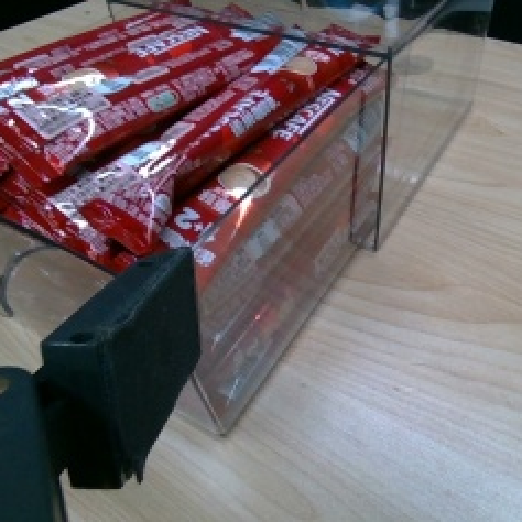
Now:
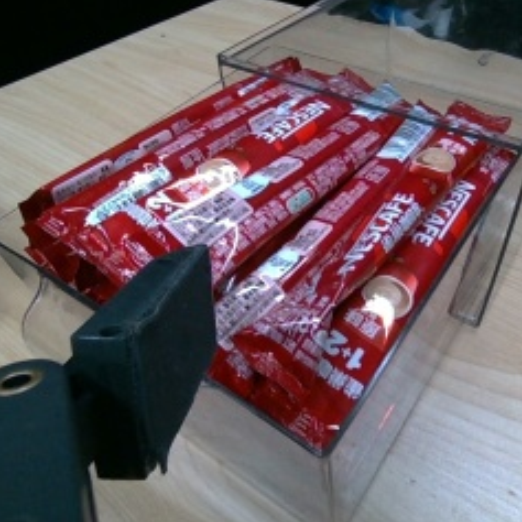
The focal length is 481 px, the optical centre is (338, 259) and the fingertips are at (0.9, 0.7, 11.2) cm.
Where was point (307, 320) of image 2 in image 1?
[148, 186]
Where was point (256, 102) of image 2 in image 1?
[138, 29]
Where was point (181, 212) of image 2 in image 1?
[37, 105]
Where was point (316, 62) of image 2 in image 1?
[207, 0]
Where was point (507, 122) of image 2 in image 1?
[376, 39]
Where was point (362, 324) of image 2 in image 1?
[214, 203]
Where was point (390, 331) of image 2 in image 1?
[248, 211]
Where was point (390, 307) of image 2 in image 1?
[245, 188]
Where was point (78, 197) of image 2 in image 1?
out of view
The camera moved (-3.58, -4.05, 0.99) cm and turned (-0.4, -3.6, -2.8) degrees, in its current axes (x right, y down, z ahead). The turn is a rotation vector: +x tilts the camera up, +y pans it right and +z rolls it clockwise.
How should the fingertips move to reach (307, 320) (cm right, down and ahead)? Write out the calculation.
In image 1: (148, 186)
Lens distortion: small
Without the rotation = (148, 186) rotated by (0.4, 3.6, 2.8) degrees = (186, 176)
Disparity in y = 176 − 320 = -144 px
Pixels from centre = 176 − 259 = -83 px
Depth = (focal length × move down − pixels from centre × move ahead) / disparity = (481 × (-4.05) − (-83) × 0.99) / (-144) = (-1948.05 − (-82.17)) / (-144) = -1865.88 / (-144) = 13.0 cm
Right of the camera = (x − centre x) × depth / focal length = (307 − 338) × 13.0 / 481 = -0.8 cm
Down from the camera = (y − centre y) × depth / focal length = (320 − 259) × 13.0 / 481 = 1.6 cm
From the fingertips = (right, down, depth) − fingertips = (-0.8, 1.6, 13.0) − (0.9, 0.7, 11.2) = (-1.7, 0.9, 1.8) cm
Would the fingertips close on that exact spot? maybe
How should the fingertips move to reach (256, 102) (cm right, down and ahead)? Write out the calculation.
In image 1: (138, 29)
Lens distortion: small
Without the rotation = (138, 29) rotated by (0.4, 3.6, 2.8) degrees = (183, 22)
Disparity in y = 22 − 102 = -80 px
Pixels from centre = 22 − 259 = -237 px
Depth = (focal length × move down − pixels from centre × move ahead) / disparity = (481 × (-4.05) − (-237) × 0.99) / (-80) = (-1948.05 − (-234.63)) / (-80) = -1713.42 / (-80) = 21.4 cm
Right of the camera = (x − centre x) × depth / focal length = (256 − 338) × 21.4 / 481 = -3.6 cm
Down from the camera = (y − centre y) × depth / focal length = (102 − 259) × 21.4 / 481 = -7.0 cm
From the fingertips = (right, down, depth) − fingertips = (-3.6, -7.0, 21.4) − (0.9, 0.7, 11.2) = (-4.5, -7.7, 10.2) cm
Would the fingertips close on that exact spot? no
